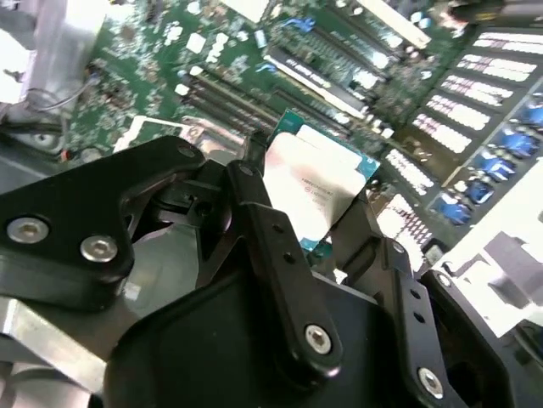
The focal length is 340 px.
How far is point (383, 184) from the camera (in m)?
0.348
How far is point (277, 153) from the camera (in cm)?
13.8
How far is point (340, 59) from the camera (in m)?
0.303
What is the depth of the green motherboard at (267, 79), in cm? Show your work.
Real size ≈ 31.3 cm
Opposite edges: (100, 79), (438, 79)
Apparent size = 438 − 100 = 338 px
Distance = focal length × real size / apparent size = 340 × 31.3 / 338 = 31.5 cm
